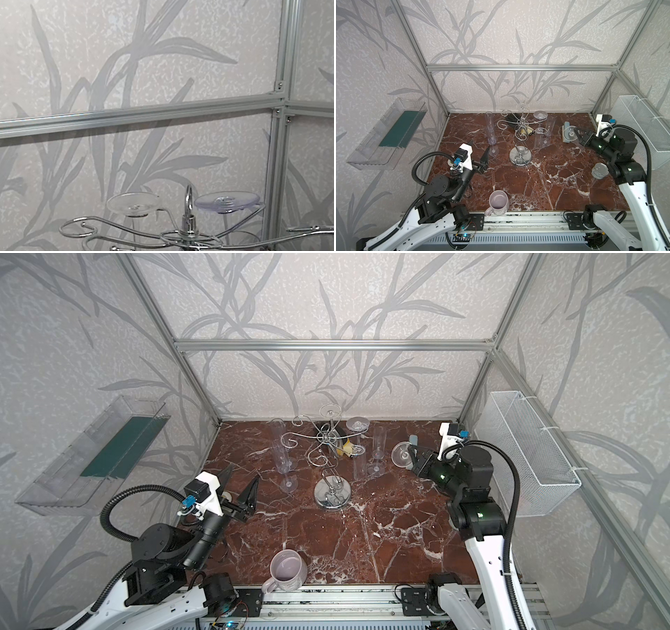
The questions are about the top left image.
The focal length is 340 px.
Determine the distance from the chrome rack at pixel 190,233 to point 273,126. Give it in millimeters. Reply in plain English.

Measured point to point, the chrome rack at pixel 190,233 and point 273,126 are 752 mm apart.

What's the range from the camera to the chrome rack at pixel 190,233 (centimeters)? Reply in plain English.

The estimated depth of the chrome rack at pixel 190,233 from the camera is 31.7 cm.

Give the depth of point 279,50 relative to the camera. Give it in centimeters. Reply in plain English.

Along the camera's viewing axis, point 279,50 is 99.5 cm out.

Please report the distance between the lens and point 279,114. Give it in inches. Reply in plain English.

The depth of point 279,114 is 39.4 in.

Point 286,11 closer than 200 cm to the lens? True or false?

True

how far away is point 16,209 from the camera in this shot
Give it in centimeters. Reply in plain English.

Point 16,209 appears at a camera distance of 63.5 cm.

